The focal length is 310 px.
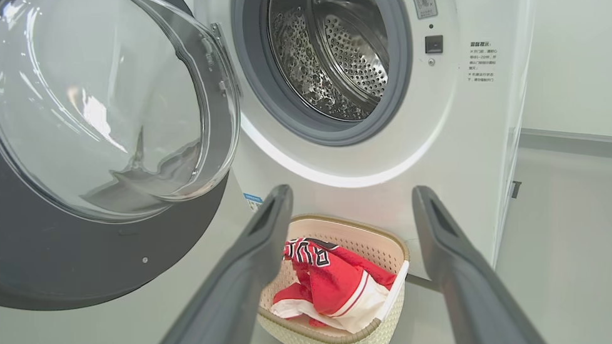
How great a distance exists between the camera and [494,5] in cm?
27.2

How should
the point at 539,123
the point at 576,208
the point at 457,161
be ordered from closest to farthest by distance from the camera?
1. the point at 457,161
2. the point at 576,208
3. the point at 539,123

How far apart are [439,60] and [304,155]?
297 millimetres

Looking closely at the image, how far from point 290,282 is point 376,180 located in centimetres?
27.9

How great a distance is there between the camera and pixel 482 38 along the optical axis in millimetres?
293

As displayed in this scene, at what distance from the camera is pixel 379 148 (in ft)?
1.546

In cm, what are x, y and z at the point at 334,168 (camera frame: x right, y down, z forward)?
(5.0, -0.7, 55.1)

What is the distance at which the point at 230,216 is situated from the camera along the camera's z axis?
92.7 centimetres

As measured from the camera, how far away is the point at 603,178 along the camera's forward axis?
686 millimetres

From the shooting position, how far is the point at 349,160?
521mm

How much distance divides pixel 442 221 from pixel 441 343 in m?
0.498

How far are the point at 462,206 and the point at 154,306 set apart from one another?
66.1 centimetres

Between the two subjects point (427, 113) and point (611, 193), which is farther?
point (611, 193)

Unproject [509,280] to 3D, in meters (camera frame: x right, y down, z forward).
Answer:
(0.371, 0.200, 0.529)

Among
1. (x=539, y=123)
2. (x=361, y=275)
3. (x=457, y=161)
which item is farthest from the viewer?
(x=539, y=123)

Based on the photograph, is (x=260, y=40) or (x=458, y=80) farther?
(x=260, y=40)

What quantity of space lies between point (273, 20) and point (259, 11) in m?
0.030

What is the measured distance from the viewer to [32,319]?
0.750 meters

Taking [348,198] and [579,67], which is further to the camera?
[579,67]

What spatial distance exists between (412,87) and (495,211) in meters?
0.199

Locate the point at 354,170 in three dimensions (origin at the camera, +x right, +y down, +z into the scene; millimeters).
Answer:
(82, -2, 526)

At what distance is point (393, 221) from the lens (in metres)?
0.510

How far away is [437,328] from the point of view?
0.491m
